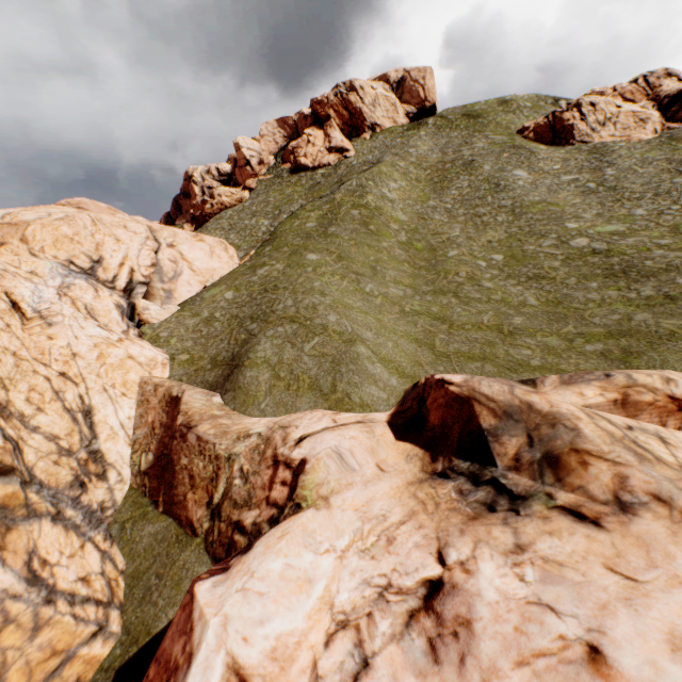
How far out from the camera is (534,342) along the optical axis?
17984 millimetres

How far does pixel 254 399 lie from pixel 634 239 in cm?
2742

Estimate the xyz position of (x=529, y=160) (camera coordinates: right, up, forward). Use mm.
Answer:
(23390, 22462, 42406)

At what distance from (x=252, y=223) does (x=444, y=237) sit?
33239mm

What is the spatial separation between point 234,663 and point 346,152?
69.7m

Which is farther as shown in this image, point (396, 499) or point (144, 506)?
point (144, 506)

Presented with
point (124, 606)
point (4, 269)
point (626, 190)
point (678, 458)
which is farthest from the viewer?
point (626, 190)

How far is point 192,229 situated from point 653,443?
244 ft

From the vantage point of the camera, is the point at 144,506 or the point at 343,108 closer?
the point at 144,506

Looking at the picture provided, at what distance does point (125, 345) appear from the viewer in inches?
720

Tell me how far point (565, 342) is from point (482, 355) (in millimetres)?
4209

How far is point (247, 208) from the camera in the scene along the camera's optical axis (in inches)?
2279

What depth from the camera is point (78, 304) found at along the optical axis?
1859cm

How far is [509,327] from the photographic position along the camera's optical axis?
19.5 metres

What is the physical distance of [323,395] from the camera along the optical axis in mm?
15438

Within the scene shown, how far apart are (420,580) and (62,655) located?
9667 mm

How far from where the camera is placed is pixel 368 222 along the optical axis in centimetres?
3231

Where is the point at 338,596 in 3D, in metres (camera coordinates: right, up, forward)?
(-0.06, -5.49, 7.33)

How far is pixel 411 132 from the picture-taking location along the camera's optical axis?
63.0 m

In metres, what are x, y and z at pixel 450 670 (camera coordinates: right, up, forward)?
(1.90, -5.72, 5.92)

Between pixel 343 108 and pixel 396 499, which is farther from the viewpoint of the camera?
pixel 343 108

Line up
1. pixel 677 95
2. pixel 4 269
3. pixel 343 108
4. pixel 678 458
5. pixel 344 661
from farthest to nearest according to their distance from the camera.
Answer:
pixel 343 108, pixel 677 95, pixel 4 269, pixel 678 458, pixel 344 661

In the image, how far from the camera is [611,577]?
21.6ft
